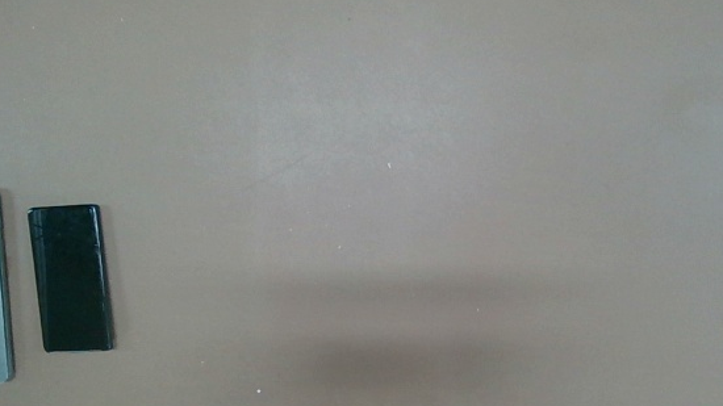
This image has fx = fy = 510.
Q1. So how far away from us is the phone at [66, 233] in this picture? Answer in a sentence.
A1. Measured from the camera, the phone at [66, 233] is 53 cm away.

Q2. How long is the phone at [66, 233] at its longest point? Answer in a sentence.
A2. The longest visible dimension of the phone at [66, 233] is 15 cm.

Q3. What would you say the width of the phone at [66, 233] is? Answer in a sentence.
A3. A grasp on the phone at [66, 233] requires a jaw opening of about 8 cm.

